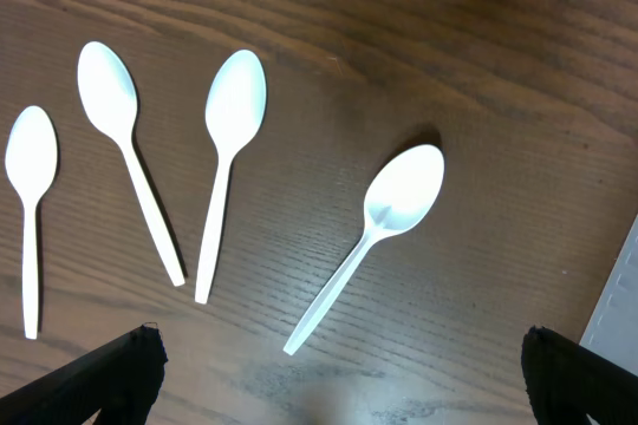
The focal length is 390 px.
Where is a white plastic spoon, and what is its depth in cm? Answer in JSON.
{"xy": [404, 188], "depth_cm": 22.8}
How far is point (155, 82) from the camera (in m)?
0.25
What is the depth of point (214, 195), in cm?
25.2
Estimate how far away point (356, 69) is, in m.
0.23
